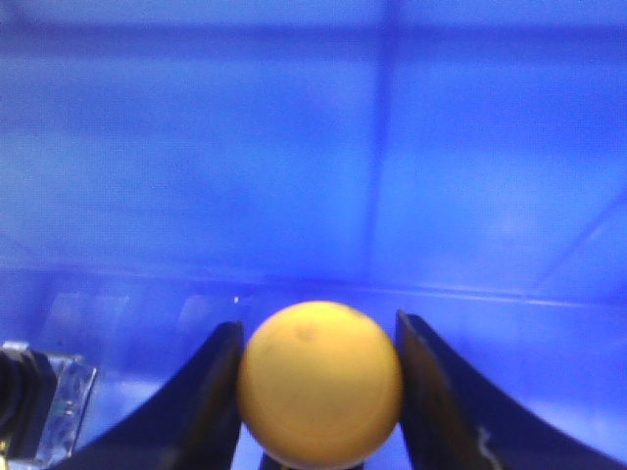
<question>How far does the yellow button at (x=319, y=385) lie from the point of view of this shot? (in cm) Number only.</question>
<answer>10.1</answer>
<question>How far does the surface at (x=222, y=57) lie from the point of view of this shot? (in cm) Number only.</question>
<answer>9.6</answer>
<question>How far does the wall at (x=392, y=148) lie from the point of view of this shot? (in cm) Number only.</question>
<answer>11.5</answer>
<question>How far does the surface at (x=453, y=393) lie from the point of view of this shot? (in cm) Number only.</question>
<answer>8.0</answer>
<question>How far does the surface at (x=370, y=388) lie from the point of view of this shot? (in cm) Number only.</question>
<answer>10.0</answer>
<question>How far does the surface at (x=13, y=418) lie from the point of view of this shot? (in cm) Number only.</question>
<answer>14.9</answer>
